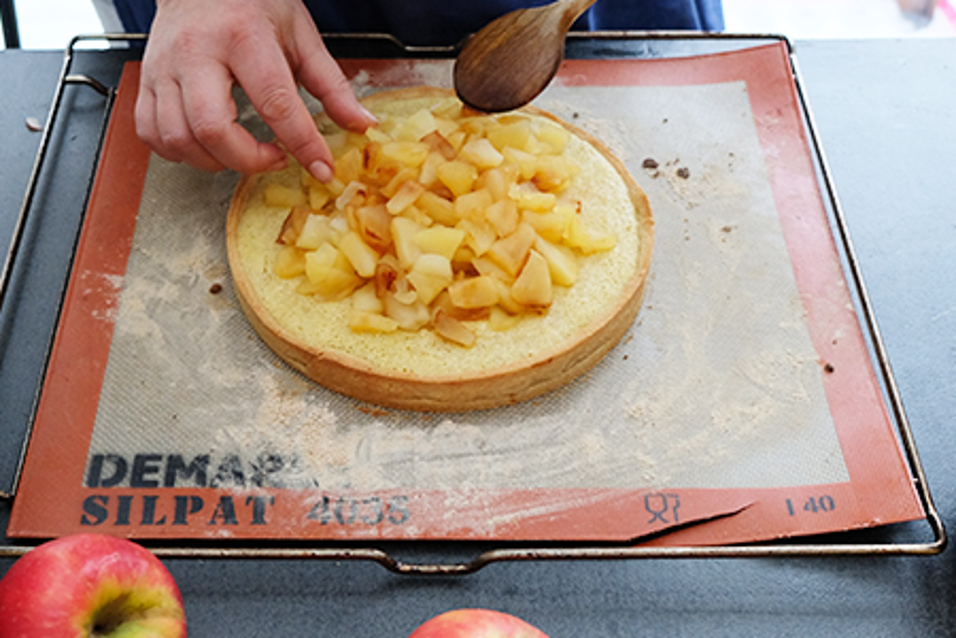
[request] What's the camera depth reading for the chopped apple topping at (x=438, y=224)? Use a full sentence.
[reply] By my estimate, the chopped apple topping at (x=438, y=224) is 57.2 centimeters from the camera.
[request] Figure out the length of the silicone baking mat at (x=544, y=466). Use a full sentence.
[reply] End to end, the silicone baking mat at (x=544, y=466) spans about 39.1 centimeters.
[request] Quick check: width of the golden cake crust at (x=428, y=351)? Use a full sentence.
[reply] The true width of the golden cake crust at (x=428, y=351) is 19.0 centimeters.
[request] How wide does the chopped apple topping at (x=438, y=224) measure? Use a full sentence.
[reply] The estimated width of the chopped apple topping at (x=438, y=224) is 15.0 centimeters.
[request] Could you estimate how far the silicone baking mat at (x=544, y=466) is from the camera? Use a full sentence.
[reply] Along the camera's viewing axis, the silicone baking mat at (x=544, y=466) is 52.7 centimeters out.
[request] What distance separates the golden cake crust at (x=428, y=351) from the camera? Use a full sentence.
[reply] Looking through the camera, the golden cake crust at (x=428, y=351) is about 54.7 centimeters away.
